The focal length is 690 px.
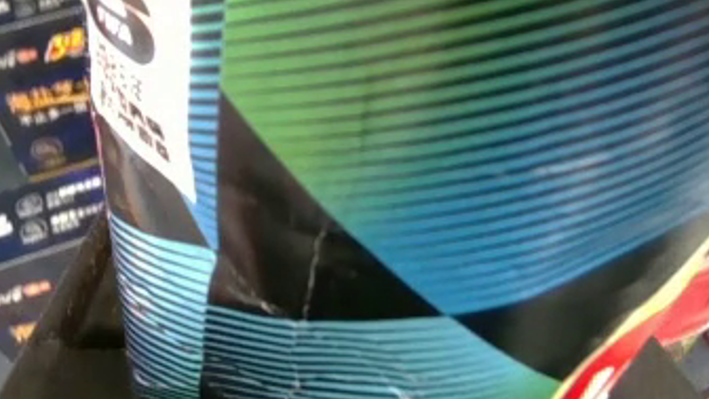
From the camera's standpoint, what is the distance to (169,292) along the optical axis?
5.7 cm

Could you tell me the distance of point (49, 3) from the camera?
31.8cm

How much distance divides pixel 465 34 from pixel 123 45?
2.3 cm

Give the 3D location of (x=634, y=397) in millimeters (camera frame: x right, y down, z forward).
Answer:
(29, 21, 79)

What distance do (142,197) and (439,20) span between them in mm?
27

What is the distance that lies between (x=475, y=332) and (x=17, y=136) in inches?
14.13

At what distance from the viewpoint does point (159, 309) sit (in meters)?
0.06

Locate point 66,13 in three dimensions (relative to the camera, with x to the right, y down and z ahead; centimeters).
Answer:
(-13.7, -8.9, 31.6)

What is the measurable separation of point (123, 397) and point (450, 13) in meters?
0.05

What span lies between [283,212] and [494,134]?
0.01 m

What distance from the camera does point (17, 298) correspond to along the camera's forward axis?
244 mm

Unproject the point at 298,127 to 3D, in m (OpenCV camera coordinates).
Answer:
(-0.004, -0.005, 0.045)

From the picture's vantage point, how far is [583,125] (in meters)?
0.04

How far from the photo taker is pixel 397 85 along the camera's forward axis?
0.04 metres

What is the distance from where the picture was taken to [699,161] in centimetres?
4.8

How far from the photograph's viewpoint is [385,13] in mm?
40

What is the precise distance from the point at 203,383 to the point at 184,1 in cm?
3.5

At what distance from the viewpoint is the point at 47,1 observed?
1.045 feet
